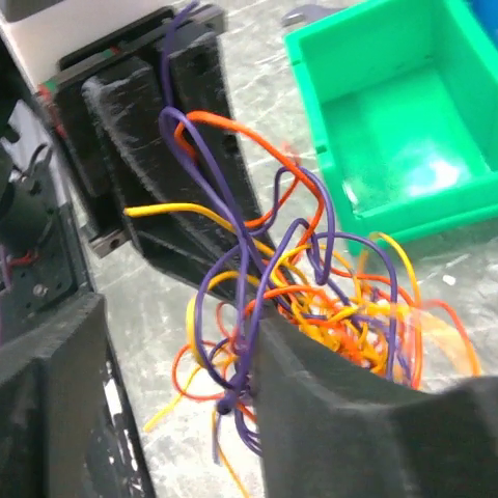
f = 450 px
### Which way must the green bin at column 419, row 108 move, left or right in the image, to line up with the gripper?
left

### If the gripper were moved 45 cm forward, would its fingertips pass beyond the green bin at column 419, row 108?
yes

